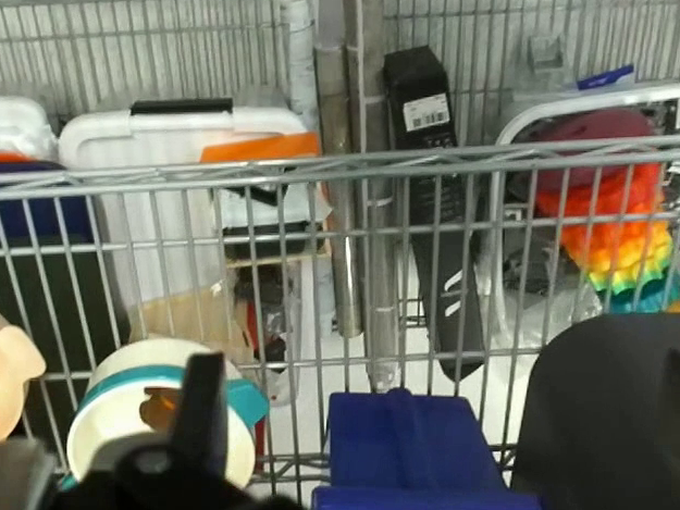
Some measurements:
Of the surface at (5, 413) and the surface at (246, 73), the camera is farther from the surface at (246, 73).
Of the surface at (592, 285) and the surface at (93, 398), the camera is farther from the surface at (592, 285).
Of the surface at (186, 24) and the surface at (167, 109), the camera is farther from the surface at (186, 24).
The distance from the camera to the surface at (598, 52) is 1095 mm.
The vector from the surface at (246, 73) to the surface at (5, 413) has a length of 673 mm.
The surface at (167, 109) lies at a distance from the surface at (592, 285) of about 551 mm.
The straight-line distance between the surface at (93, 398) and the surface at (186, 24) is 677 mm.
